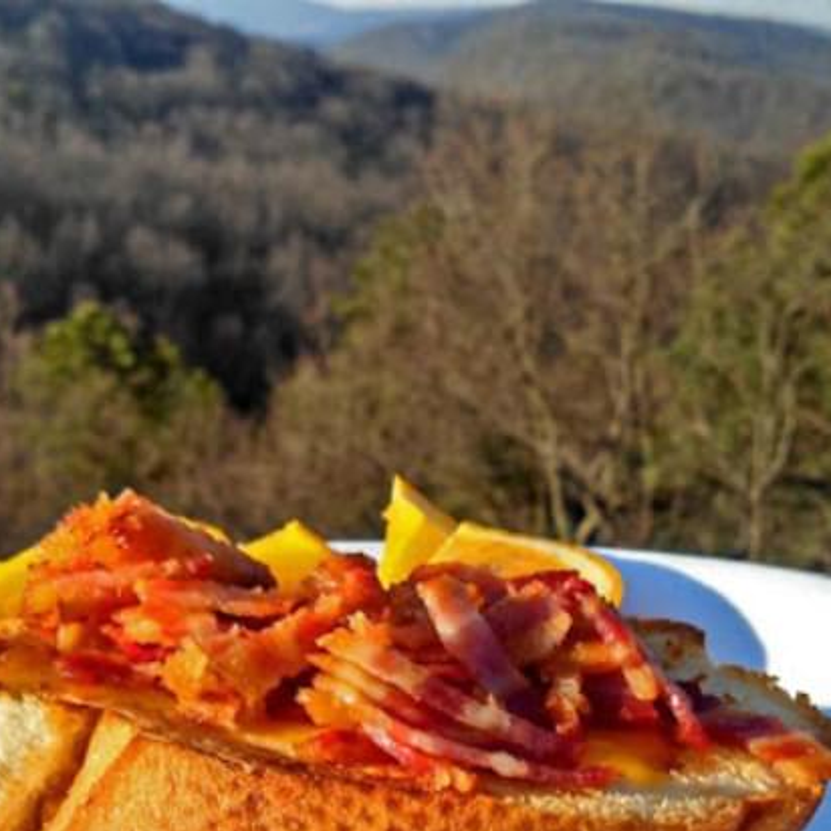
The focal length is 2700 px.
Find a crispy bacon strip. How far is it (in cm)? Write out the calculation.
Position in the image: (440, 692)
Endpoints: (329, 634), (565, 755)
Apparent span = √((565 - 329)² + (755 - 634)²) = 265 px
Real span ≈ 3.8 cm
Distance = focal length · real span / apparent span = 2700 · 3.8 / 265 = 38.7 cm
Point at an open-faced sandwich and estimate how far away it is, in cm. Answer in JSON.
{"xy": [333, 771], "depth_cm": 37.9}
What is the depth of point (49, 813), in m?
0.407
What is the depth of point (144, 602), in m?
0.415
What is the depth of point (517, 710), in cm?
39.4
